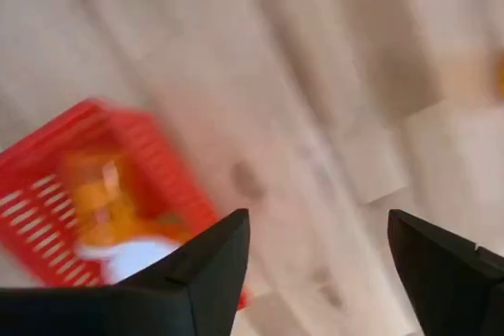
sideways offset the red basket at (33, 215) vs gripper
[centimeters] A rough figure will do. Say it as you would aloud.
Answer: Left: nineteen centimetres
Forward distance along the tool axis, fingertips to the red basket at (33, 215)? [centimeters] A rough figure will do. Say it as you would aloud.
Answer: Eight centimetres
